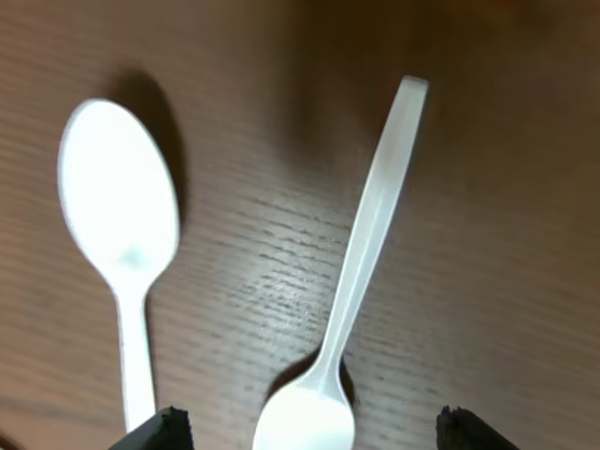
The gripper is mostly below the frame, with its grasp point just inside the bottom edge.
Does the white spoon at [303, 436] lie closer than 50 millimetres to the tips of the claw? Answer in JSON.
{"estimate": false}
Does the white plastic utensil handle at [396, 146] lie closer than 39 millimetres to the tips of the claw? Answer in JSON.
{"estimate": false}
